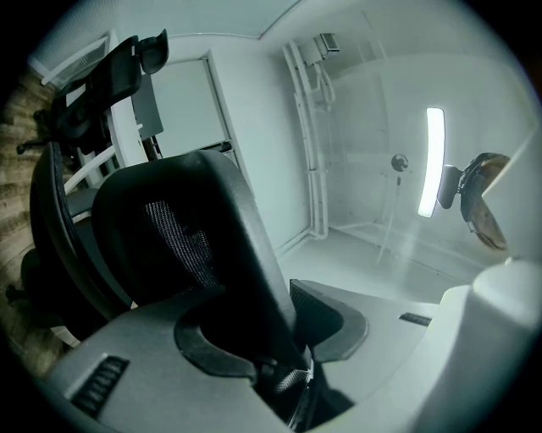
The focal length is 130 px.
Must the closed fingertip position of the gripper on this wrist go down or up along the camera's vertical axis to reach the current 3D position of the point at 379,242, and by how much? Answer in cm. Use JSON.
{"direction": "down", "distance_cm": 39.6}

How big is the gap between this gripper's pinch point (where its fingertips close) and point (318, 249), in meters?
2.540

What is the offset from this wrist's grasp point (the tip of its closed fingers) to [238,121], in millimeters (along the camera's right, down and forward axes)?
(-401, -1235, 1204)

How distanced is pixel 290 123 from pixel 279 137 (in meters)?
0.340

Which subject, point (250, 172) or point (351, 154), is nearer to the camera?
point (250, 172)

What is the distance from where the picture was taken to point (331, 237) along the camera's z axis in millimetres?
2621

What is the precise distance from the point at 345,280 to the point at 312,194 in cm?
153.8

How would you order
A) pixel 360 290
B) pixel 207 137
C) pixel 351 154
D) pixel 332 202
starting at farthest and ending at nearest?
pixel 332 202 > pixel 351 154 > pixel 360 290 > pixel 207 137

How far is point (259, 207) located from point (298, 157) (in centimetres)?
107.8

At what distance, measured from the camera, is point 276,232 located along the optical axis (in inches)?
84.78

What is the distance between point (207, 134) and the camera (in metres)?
1.282

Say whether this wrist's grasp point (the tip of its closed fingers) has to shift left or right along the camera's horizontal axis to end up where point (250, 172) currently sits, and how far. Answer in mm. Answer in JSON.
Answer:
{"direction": "left", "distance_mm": 276}

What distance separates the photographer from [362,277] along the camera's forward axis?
1.703 metres

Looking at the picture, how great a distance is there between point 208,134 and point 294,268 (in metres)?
2.390

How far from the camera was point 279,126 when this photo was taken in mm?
1635

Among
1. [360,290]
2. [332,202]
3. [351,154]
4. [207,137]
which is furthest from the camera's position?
[332,202]

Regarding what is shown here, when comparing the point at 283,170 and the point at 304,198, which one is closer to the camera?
the point at 283,170

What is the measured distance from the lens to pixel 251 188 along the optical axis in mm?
1684

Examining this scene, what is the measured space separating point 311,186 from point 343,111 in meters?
1.415

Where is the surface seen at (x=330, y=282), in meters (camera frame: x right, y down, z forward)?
(0.938, 1.012, 1.793)

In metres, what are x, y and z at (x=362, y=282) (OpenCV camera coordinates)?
(1.440, 0.996, 1.644)

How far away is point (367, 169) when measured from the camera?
1.786m

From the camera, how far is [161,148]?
3.423ft

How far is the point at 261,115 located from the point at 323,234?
86.59 inches

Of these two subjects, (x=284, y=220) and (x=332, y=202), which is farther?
(x=332, y=202)

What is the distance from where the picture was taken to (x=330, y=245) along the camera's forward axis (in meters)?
2.439

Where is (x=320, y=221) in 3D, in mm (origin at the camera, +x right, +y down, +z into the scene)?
(927, 47, 2313)
